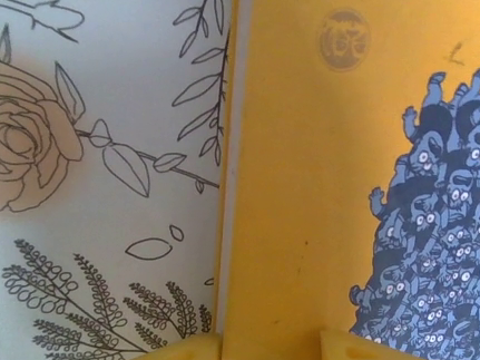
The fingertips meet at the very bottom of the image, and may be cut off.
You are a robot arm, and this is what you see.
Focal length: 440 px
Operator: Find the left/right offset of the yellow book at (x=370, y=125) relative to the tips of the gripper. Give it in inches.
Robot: 0.7 inches right
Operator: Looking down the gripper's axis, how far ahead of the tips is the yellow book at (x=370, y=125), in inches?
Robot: 0.3 inches
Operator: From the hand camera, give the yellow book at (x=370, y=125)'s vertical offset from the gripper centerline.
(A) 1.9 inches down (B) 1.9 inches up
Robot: B
